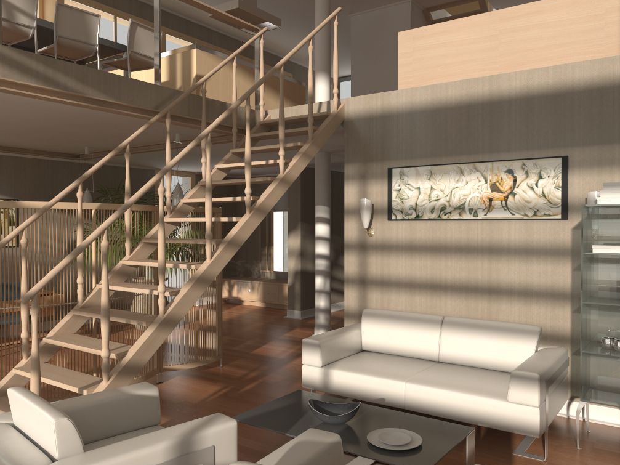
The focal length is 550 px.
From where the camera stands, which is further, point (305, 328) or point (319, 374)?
point (305, 328)

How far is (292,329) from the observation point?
7.65 m

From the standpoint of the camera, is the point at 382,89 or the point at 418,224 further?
the point at 382,89

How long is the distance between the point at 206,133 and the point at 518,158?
246cm

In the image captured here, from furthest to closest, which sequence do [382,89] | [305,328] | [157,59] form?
[382,89] → [305,328] → [157,59]

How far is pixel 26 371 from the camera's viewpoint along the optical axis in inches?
141

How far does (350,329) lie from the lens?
4649mm

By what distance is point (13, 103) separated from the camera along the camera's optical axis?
4557mm

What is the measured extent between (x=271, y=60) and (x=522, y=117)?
8052 millimetres

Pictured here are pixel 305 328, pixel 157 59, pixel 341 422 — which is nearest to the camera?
pixel 341 422

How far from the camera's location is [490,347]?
405 centimetres

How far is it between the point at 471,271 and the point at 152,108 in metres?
3.09

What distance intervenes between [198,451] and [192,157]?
18.8 ft

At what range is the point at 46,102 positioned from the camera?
451cm

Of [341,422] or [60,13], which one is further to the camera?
[60,13]

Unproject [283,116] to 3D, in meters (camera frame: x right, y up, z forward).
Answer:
(-0.22, 0.97, 4.56)

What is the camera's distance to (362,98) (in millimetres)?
5208

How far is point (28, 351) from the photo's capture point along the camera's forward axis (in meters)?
3.78

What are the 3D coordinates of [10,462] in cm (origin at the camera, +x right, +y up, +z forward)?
(-113, -87, 206)

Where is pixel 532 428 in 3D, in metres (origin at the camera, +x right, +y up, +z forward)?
(1.34, -1.18, 3.29)

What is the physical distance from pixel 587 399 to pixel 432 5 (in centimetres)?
734

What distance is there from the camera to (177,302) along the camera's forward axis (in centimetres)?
363

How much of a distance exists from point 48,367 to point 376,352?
2.50 meters
